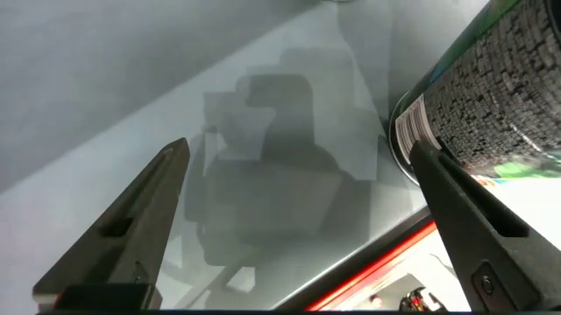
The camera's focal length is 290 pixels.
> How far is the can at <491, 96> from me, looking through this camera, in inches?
I'd estimate 3.4 in.
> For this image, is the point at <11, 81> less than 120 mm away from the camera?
No
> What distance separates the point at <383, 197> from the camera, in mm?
Close to 160 mm.
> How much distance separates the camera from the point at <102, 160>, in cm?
Roughly 17.6 cm from the viewpoint.
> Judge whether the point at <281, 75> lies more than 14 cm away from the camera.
Yes
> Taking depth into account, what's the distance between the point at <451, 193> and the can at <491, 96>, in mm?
Around 33 mm.
